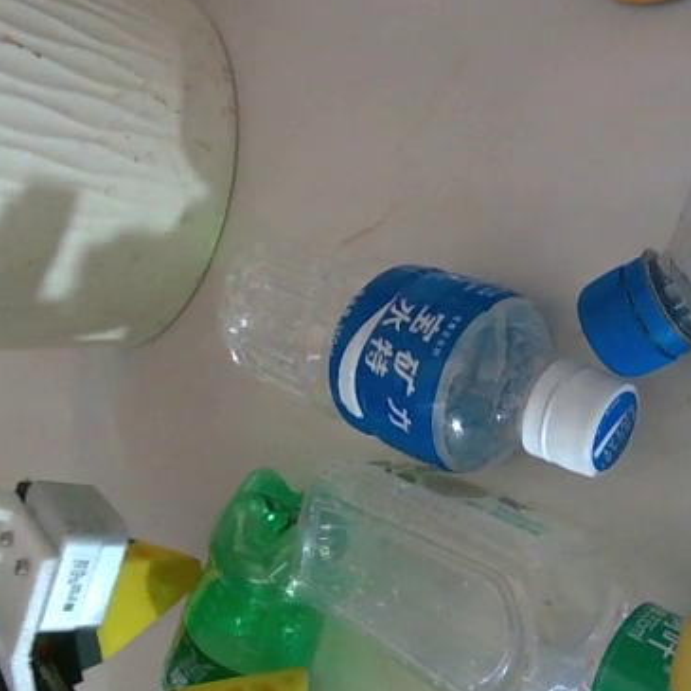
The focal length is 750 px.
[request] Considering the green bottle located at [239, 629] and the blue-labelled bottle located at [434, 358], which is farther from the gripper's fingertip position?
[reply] green bottle
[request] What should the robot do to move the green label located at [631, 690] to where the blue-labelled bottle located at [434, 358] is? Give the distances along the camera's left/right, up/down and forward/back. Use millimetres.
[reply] left: 45, up: 86, forward: 31
